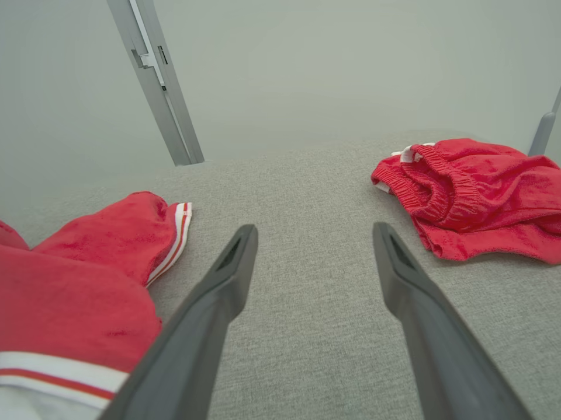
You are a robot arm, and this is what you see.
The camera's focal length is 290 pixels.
Depth to the spot at [105, 136], please. Round it.
Answer: Approx. 69 centimeters.
What depth would a depth sensor at the camera report for the spot at [211, 125]? Round it.
Answer: Approx. 70 centimeters.
How do the spot at [182, 35] and the spot at [142, 317] compare, which is closer to the camera?
Answer: The spot at [142, 317].
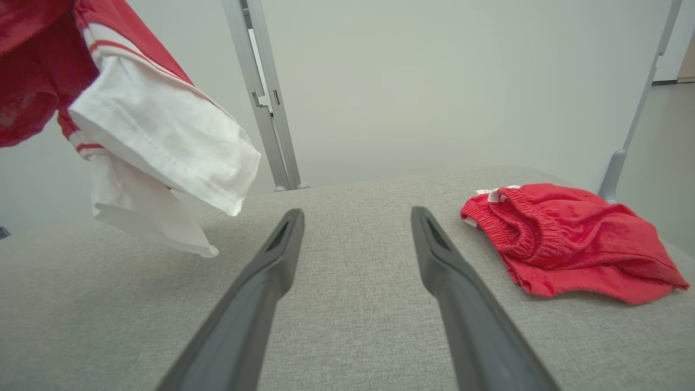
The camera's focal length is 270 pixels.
Depth to the spot at [515, 284], please. Round it.
Answer: Approx. 24 centimeters.
What depth would a depth sensor at the camera report for the spot at [330, 81]? Round it.
Answer: Approx. 65 centimeters.
How do the spot at [475, 289] and the spot at [299, 218] compare, which is closer to the camera?
Answer: The spot at [475, 289].
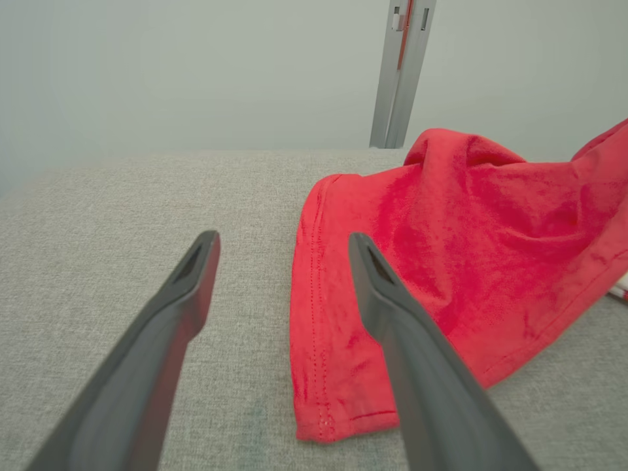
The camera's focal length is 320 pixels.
Depth to the spot at [53, 322], please. Round it.
Answer: Approx. 18 centimeters.
What depth would a depth sensor at the camera report for the spot at [38, 207]? Round it.
Answer: Approx. 28 centimeters.
How do the spot at [183, 434] and the spot at [259, 184] compare, which is closer to the camera?
Answer: The spot at [183, 434].
